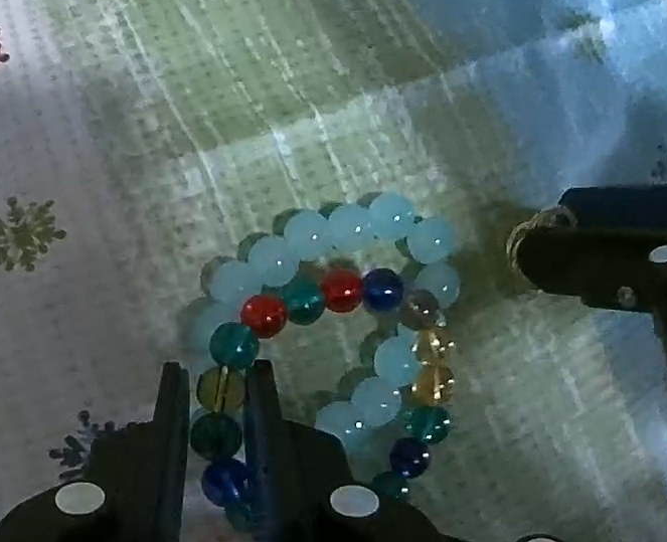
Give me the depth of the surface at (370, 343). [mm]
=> 147
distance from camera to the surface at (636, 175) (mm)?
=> 179
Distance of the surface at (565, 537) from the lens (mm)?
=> 144
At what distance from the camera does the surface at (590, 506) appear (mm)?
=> 147
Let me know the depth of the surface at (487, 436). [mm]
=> 147
